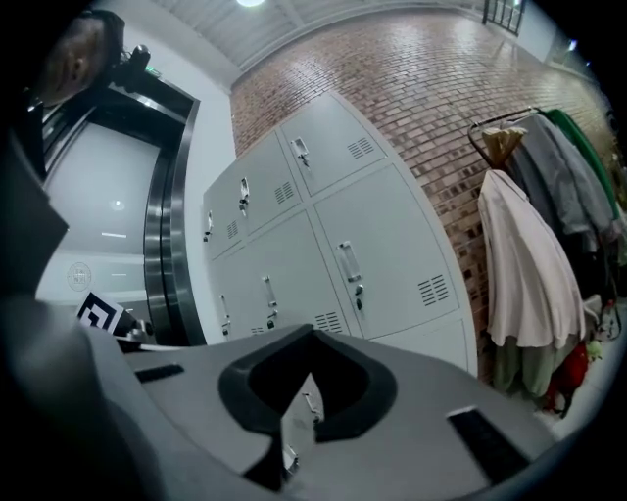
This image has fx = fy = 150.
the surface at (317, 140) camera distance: 0.452 m.
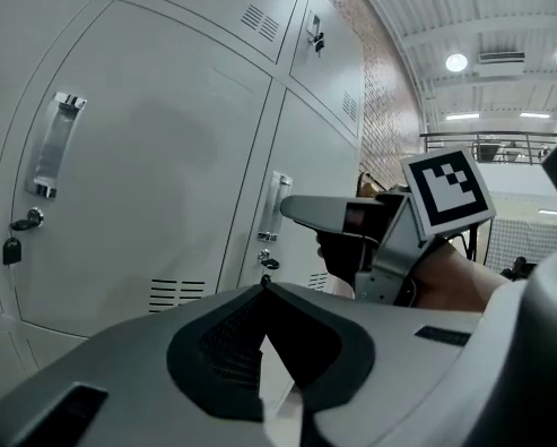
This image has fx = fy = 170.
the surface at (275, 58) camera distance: 0.203 m.
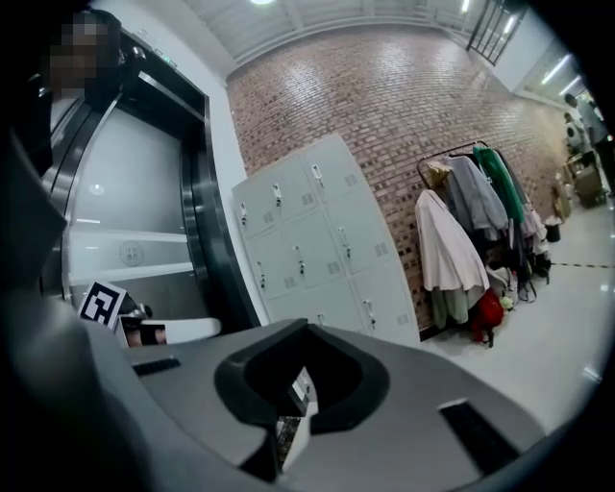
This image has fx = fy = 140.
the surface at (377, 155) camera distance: 1.149 m.
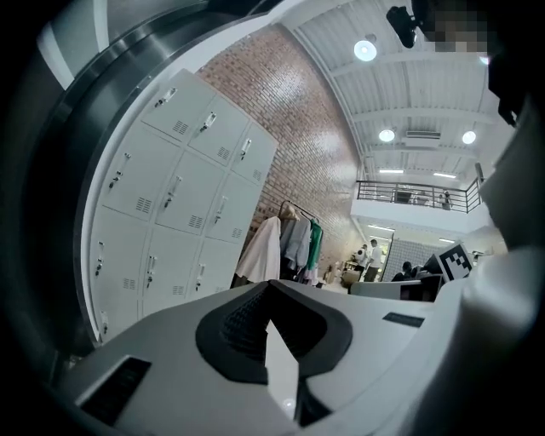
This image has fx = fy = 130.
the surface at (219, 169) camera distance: 0.720 m.
